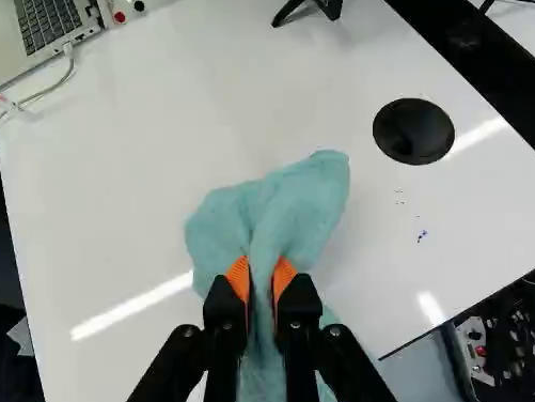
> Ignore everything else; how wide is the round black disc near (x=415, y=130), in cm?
Approx. 9.0 cm.
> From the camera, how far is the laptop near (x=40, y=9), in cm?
Approx. 41.9 cm.
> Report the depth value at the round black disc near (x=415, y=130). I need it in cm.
Approx. 29.2 cm.
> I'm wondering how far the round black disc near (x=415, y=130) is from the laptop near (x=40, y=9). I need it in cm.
Approx. 62.3 cm.
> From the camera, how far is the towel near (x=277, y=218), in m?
Approx. 0.178 m.
